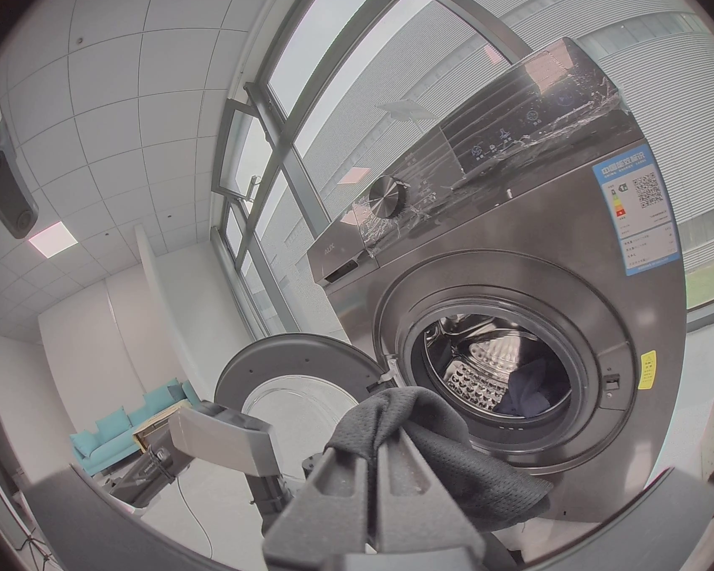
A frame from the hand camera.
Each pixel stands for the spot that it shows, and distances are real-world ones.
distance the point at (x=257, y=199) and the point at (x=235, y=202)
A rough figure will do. Around 3 feet
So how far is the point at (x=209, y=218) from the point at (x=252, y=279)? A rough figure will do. Around 4 feet
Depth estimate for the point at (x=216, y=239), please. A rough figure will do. Around 12 feet
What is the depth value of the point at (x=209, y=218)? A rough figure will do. Around 11 feet
